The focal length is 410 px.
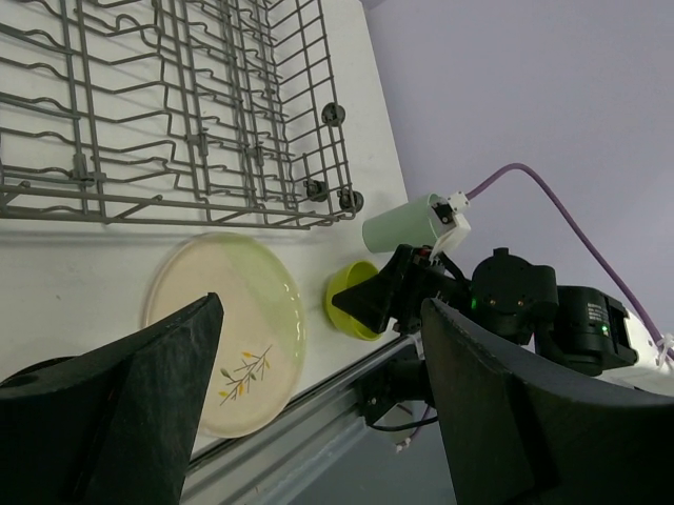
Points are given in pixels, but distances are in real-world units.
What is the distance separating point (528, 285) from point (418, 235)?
28.3cm

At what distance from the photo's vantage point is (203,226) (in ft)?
1.45

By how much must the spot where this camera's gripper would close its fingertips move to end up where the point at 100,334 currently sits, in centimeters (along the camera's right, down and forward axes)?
(-18.6, 4.7, 18.6)

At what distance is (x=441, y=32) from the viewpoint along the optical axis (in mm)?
849

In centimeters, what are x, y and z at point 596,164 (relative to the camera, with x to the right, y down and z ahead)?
(46.2, -16.0, 72.1)

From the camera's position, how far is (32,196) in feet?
1.02

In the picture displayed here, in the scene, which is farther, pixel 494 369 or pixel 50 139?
pixel 50 139

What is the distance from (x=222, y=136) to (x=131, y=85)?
11.1cm

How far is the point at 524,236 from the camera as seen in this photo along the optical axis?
79.8 centimetres

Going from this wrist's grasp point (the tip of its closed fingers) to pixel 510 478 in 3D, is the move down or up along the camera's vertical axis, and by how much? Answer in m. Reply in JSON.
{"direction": "down", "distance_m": 0.023}

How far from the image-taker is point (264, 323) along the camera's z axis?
47.5cm

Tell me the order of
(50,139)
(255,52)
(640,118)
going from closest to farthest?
1. (50,139)
2. (255,52)
3. (640,118)

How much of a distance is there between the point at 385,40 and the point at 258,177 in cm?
59.2

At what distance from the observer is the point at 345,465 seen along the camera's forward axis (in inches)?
21.60

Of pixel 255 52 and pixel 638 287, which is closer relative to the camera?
pixel 255 52

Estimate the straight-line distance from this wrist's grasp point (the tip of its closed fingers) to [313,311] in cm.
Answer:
41.3

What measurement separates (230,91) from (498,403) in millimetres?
513

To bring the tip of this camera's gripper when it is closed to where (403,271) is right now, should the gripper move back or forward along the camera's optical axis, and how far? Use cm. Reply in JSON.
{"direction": "forward", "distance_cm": 28.7}

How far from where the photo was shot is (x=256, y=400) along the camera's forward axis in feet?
1.45

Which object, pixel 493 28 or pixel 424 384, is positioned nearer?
pixel 424 384

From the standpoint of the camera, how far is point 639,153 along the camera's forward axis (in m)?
0.69

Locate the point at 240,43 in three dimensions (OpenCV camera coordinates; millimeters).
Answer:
(-125, -279, 539)

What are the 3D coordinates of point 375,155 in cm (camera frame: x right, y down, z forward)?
(7.7, -19.3, 79.7)

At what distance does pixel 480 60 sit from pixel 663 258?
19.24 inches

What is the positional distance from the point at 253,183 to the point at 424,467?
567 mm

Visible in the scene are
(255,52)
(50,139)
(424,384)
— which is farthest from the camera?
(424,384)

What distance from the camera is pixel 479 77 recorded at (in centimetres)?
81.6
